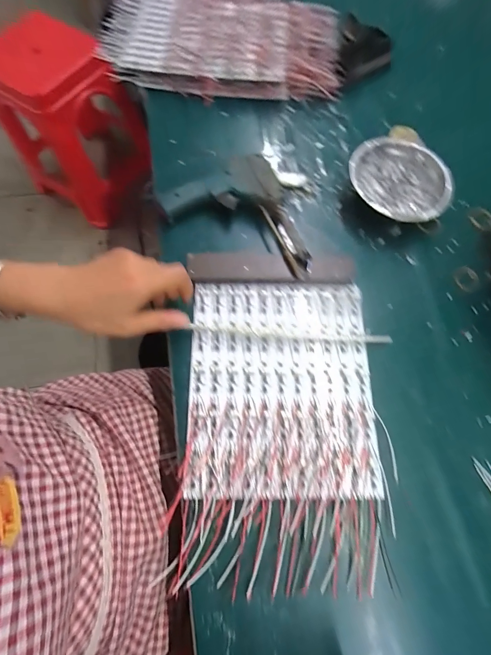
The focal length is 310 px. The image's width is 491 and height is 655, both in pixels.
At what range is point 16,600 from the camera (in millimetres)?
179

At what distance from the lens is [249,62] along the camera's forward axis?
1.443ft

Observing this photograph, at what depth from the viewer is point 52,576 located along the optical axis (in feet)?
0.688

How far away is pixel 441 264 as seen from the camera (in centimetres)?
39.7

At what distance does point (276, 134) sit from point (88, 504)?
51.9 centimetres

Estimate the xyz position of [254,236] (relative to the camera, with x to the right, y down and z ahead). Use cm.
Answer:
(1.1, -11.7, 39.9)

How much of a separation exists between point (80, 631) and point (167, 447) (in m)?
0.171

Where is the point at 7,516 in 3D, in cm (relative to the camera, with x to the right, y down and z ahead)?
(-14.9, 11.8, 19.4)

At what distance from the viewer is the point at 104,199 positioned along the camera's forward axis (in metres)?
1.282

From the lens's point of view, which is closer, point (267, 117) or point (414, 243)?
point (414, 243)

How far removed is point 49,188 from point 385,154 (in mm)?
1357

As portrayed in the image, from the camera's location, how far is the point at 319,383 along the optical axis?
342 mm

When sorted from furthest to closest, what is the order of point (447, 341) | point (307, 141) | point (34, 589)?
point (307, 141)
point (447, 341)
point (34, 589)

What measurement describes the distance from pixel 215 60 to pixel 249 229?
0.898 feet

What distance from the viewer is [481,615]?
0.285 meters

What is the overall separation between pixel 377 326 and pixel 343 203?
17.6 centimetres

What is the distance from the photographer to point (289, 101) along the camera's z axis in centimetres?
47.2

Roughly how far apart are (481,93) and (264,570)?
0.916m

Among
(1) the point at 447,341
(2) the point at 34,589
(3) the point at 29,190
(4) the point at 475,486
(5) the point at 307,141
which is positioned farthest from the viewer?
(3) the point at 29,190

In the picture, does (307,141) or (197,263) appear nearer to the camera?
(197,263)

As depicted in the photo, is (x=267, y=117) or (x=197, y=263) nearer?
(x=197, y=263)

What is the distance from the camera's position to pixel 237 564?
0.281m

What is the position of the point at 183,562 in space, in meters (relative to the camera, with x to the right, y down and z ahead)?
(-0.055, 0.209, 0.276)
